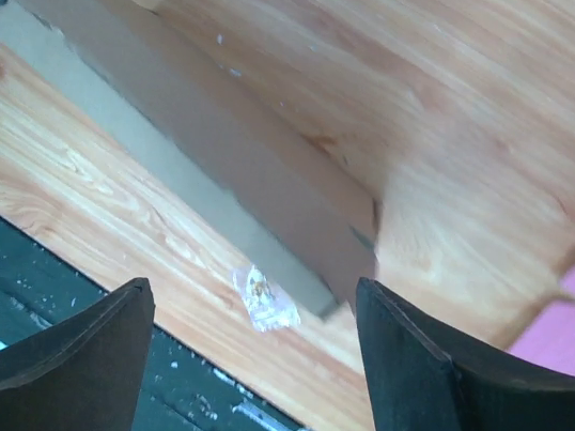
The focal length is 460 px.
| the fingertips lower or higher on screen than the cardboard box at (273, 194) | lower |
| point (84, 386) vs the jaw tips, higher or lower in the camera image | lower |
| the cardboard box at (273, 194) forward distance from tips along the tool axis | 49mm |
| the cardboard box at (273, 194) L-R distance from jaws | 13mm to the right |
